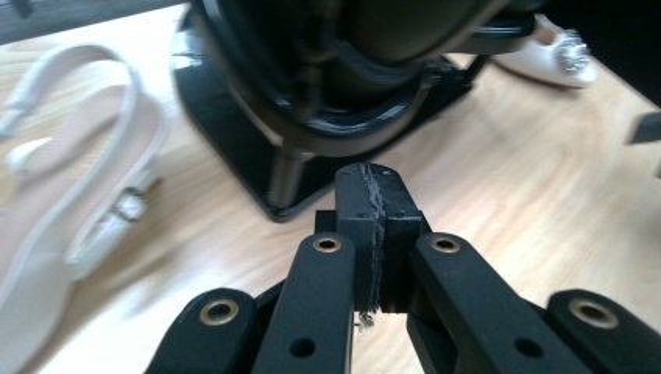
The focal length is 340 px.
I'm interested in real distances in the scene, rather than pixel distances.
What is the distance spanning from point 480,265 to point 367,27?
4.04 inches

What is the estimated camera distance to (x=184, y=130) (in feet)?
0.862

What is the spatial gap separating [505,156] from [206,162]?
27.9cm

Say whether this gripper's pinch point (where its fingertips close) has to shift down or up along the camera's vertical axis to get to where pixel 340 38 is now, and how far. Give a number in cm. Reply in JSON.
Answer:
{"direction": "up", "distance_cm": 6.2}

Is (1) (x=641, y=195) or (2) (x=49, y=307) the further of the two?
(1) (x=641, y=195)

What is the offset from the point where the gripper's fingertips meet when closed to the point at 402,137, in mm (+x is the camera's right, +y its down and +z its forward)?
(56, -47, 196)

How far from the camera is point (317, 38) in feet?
0.428

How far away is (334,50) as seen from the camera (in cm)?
13.6

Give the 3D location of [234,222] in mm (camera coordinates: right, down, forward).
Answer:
(-67, 24, 237)

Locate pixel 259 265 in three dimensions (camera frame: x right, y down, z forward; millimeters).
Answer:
(-48, 52, 226)

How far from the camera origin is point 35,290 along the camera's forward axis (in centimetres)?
16.3

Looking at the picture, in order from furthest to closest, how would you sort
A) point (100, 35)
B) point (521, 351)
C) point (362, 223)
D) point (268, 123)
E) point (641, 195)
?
point (641, 195) → point (100, 35) → point (268, 123) → point (362, 223) → point (521, 351)

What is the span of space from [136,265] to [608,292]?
36.5cm

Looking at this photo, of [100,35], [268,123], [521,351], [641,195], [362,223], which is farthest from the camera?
[641,195]

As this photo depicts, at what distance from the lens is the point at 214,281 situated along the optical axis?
215mm

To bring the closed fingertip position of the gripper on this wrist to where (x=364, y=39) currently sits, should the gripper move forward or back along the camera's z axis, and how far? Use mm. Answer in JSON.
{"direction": "forward", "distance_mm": 26}

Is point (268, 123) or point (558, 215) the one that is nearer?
point (268, 123)

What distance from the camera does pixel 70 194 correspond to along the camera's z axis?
0.516ft

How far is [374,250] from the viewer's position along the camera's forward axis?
84 mm

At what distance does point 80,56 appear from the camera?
0.153 m

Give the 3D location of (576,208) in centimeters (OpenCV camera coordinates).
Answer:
(23.6, 2.0, 32.3)

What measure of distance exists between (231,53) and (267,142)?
0.116 metres

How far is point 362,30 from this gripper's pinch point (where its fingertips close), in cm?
6.8

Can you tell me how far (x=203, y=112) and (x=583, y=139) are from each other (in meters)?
0.401

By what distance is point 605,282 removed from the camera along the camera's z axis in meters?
0.288

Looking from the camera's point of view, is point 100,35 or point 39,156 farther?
point 100,35

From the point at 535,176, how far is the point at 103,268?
0.366 metres
